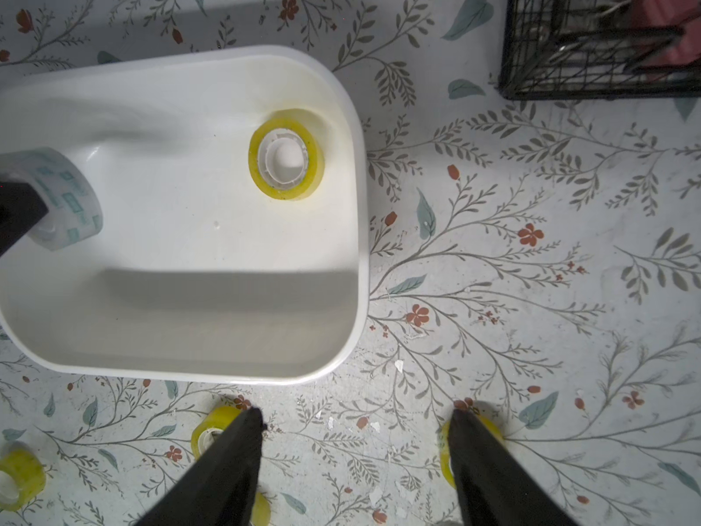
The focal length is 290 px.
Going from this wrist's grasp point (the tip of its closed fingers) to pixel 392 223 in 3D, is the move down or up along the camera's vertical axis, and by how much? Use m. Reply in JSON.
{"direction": "up", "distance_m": 0.076}

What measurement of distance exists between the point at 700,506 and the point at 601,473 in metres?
0.07

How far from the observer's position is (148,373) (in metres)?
0.18

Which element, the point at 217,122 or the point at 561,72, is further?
the point at 217,122

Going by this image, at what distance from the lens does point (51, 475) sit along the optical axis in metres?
0.31

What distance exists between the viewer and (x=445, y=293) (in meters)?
0.21

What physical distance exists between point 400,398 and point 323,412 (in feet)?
0.21

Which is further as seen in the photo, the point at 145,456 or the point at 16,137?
the point at 145,456

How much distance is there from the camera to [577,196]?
18.5cm

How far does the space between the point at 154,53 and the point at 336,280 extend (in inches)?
8.09

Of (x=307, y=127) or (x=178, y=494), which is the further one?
(x=307, y=127)

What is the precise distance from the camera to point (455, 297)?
0.688 ft

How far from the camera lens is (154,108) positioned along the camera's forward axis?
0.624 feet

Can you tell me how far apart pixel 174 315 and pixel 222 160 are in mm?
124

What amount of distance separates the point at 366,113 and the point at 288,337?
156 mm

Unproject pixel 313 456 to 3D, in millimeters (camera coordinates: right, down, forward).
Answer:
(-30, 152, 252)

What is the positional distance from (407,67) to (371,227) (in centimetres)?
10.0

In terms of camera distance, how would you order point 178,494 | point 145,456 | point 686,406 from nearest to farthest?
point 178,494, point 686,406, point 145,456

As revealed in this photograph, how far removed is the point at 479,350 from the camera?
0.21 meters

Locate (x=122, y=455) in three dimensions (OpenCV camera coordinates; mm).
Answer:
(-215, 170, 290)

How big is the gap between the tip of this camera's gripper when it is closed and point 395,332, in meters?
0.13

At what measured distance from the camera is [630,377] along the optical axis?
0.20 meters

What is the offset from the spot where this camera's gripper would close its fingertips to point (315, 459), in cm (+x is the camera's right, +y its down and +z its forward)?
(-3.3, 10.5, 15.7)

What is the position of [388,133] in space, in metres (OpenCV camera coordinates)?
(0.026, -0.083, 0.200)

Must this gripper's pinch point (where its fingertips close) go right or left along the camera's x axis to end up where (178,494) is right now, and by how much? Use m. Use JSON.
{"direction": "left", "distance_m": 0.040}

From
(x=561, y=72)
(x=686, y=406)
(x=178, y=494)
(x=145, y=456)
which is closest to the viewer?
(x=178, y=494)

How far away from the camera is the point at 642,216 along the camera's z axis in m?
0.18
